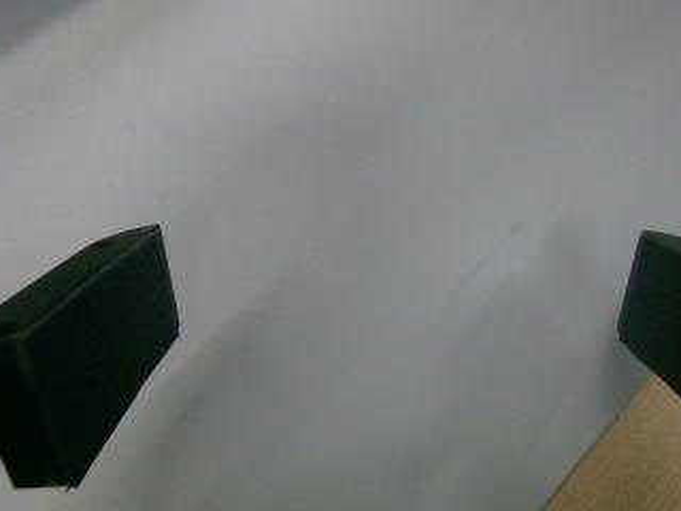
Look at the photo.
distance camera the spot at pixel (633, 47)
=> I'd say 14 centimeters.
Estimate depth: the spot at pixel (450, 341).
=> 11 centimeters.
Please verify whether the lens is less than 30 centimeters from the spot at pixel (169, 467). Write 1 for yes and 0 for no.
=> 1
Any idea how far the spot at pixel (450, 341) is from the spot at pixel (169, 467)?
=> Roughly 7 centimeters in a straight line.
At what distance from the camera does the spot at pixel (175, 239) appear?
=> Roughly 13 centimeters from the viewpoint.
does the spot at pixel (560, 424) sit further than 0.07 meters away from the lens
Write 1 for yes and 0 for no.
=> 1
